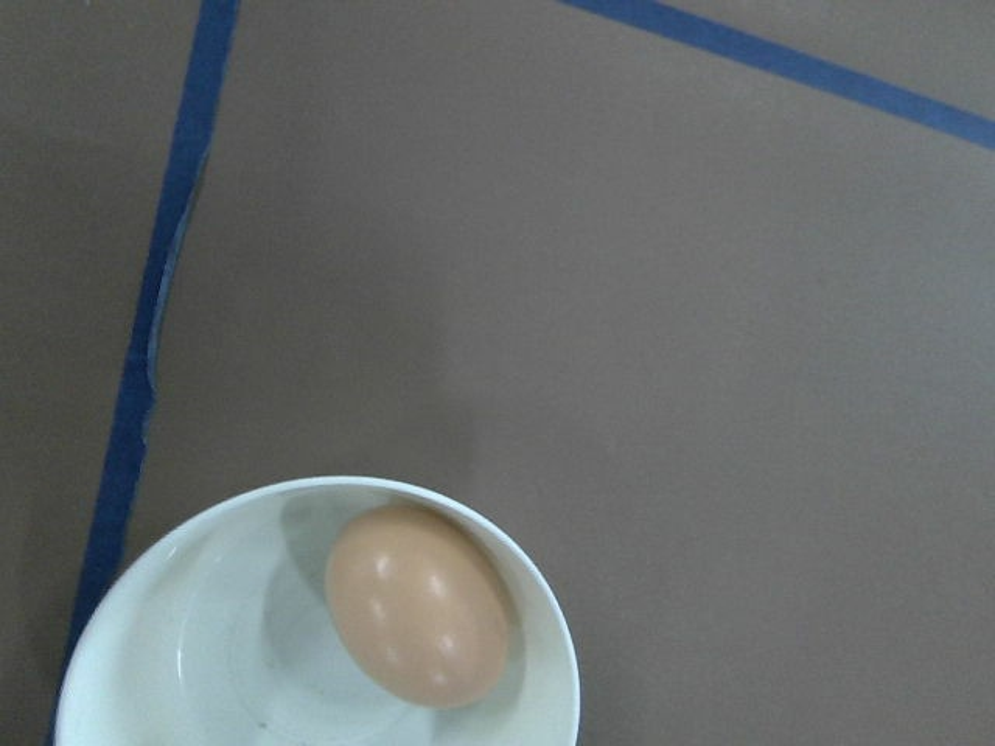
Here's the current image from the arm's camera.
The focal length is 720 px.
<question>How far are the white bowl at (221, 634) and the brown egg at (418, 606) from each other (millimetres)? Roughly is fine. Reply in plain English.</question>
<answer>Around 63 millimetres.</answer>
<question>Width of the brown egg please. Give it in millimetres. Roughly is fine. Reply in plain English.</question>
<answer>Looks like 57 millimetres.</answer>
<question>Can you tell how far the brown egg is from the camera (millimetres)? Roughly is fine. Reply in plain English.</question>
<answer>It's 180 millimetres away.</answer>
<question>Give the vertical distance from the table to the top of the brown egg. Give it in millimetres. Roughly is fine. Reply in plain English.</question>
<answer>Its top is 43 millimetres up.</answer>
